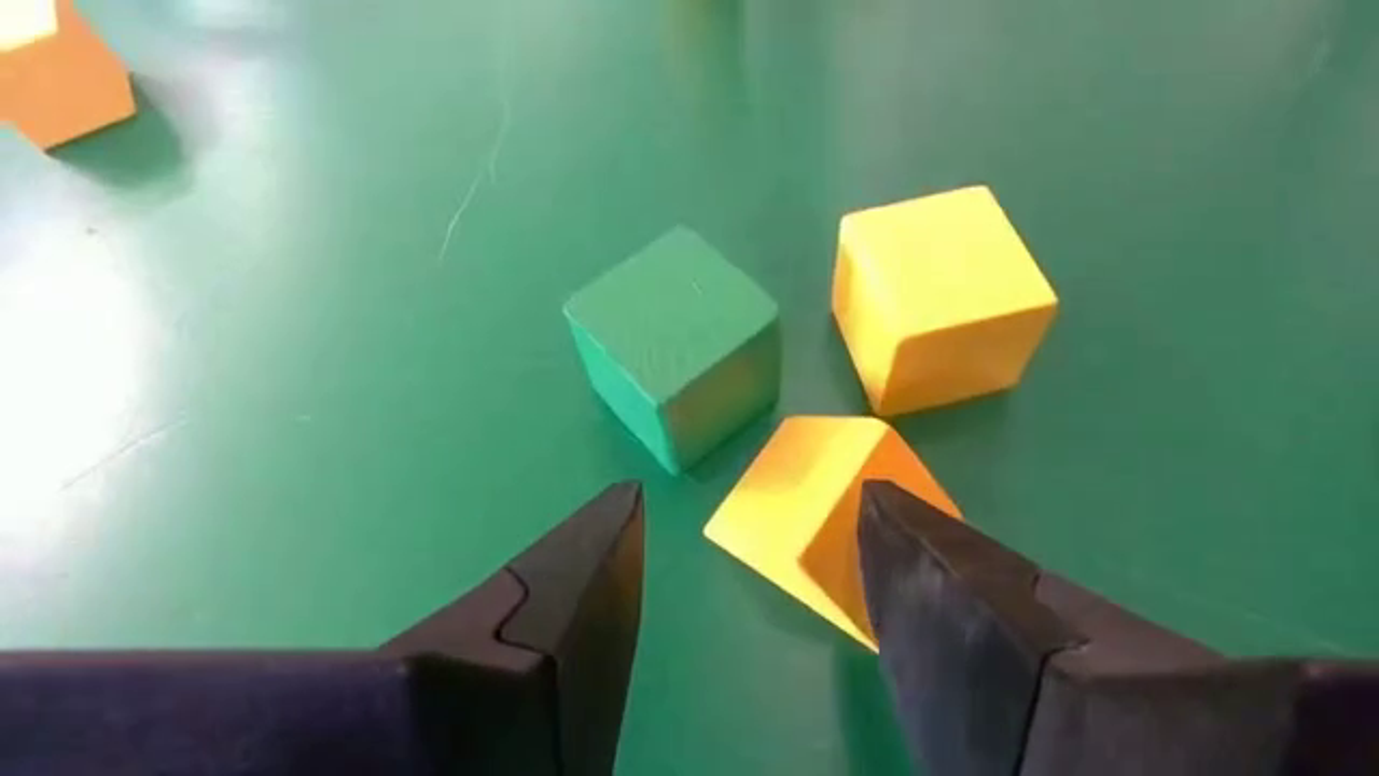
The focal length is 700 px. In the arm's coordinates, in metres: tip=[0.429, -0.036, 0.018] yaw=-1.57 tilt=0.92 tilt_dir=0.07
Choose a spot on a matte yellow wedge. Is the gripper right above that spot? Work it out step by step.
Matte yellow wedge: at (819, 518)
Going straight down, the gripper lands at: (760, 542)
Error right in the image ≈ 0.010 m
Error up in the image ≈ 0.000 m
Image right, in the arm's axes = (cos(yaw), sin(yaw)) = (cos(-1.57), sin(-1.57)) = (0.001, -1.000)
Image up, in the arm's axes = (-sin(yaw), cos(yaw)) = (1.000, 0.001)
Move = error right × image right + error up × image up = 0.010 × (0.001, -1.000) + 0.000 × (1.000, 0.001) = (0.000, -0.010) m
Target = tip + move = (0.429, -0.036) + (0.000, -0.010) = (0.429, -0.046) m
Distance to move = √(0.000² + (-0.010)²) = 0.010 m
Lined up (within 0.02 m)? 0.010 < 0.02, so yes
